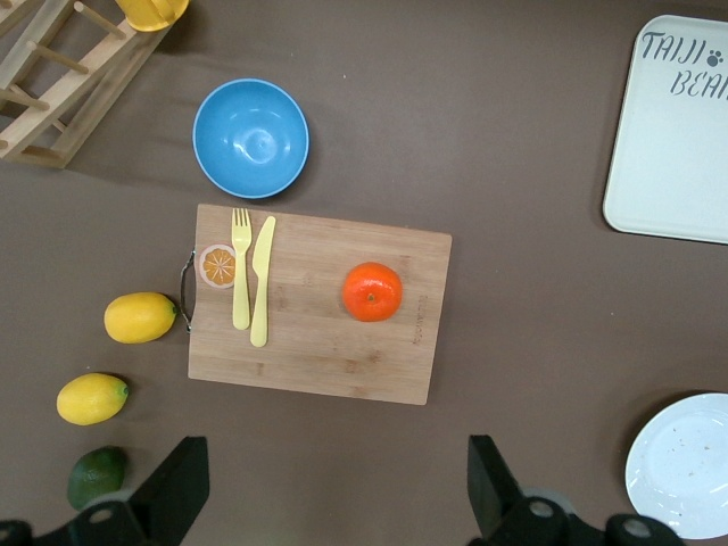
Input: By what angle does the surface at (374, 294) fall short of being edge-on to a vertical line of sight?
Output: Roughly 88°
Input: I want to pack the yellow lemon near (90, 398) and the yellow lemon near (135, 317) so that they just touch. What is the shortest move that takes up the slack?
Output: Roughly 6.1 cm
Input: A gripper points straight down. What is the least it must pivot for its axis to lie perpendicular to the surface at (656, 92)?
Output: Roughly 0°
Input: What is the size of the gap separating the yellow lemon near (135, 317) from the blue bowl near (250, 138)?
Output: Roughly 15.8 cm
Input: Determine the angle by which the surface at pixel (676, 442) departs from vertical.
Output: Roughly 88°
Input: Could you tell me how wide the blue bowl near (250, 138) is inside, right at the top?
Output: Roughly 12.3 cm
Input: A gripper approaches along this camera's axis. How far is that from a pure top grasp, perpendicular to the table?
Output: Roughly 8°
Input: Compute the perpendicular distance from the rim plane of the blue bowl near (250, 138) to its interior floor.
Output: Roughly 4.1 cm
